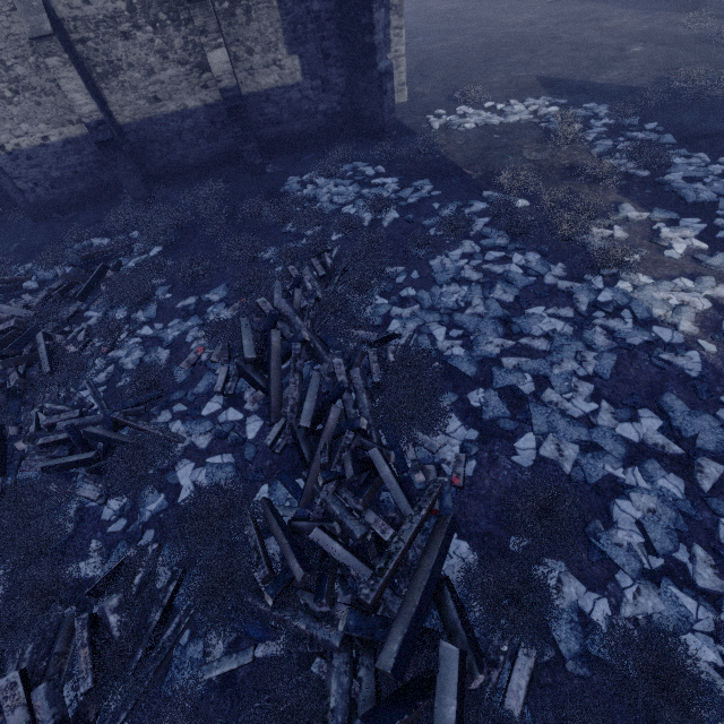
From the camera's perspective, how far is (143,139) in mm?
12844

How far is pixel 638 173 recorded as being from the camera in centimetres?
986

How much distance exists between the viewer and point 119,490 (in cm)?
593

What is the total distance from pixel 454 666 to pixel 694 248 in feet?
30.7

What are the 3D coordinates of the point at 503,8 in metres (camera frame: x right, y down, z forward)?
(9.88, -24.60, 25.19)

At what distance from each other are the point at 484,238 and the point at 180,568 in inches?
364

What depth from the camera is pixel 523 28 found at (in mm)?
21125

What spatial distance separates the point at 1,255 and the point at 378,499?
14.7 m

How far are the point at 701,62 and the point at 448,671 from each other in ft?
72.4

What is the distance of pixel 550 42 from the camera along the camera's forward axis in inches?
737

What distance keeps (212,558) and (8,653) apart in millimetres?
2827

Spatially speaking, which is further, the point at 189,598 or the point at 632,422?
the point at 632,422

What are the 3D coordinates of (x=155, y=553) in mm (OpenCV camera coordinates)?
(-2985, 2773, 5234)

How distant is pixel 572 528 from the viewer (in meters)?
4.89

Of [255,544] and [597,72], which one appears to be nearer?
[255,544]

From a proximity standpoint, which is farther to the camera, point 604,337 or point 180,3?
point 180,3

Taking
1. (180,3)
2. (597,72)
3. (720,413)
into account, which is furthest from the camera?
(597,72)

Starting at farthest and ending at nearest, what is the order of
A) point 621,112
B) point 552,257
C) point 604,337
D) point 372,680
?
point 621,112 → point 552,257 → point 604,337 → point 372,680

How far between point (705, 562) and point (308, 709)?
4937mm

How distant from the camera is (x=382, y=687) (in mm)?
3992

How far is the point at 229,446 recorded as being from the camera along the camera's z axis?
6.42 meters

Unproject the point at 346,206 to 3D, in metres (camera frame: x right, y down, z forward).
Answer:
(-0.47, -4.76, 11.07)

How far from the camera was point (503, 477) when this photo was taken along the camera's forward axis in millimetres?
5438
